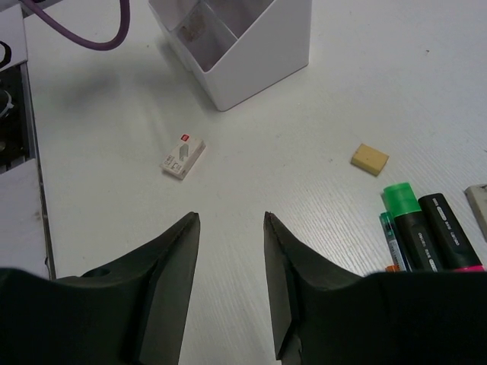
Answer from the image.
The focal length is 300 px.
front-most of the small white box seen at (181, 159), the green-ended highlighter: The green-ended highlighter.
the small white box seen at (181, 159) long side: 54 mm.
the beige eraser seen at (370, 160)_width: 32 mm.
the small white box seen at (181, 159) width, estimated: 29 mm.
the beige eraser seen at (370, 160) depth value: 317 mm.
